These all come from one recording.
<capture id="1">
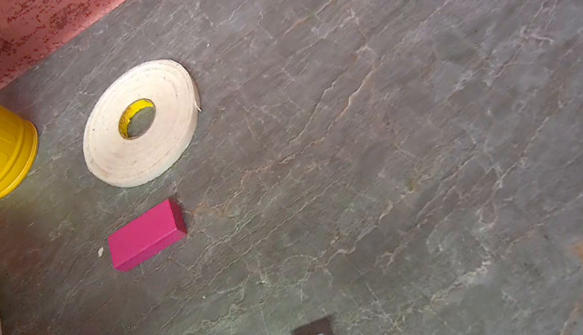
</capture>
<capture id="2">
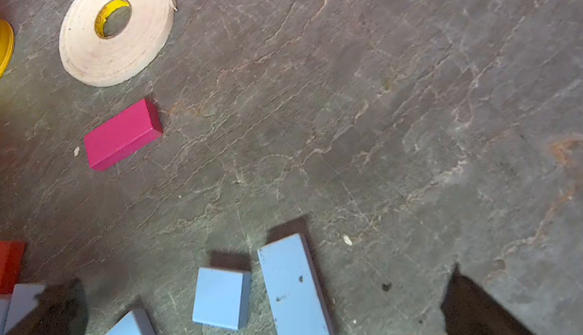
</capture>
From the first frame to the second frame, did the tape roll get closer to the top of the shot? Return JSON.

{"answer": "yes"}

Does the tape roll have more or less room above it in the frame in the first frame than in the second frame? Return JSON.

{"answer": "more"}

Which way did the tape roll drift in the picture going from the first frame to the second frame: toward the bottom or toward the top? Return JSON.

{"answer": "toward the top"}

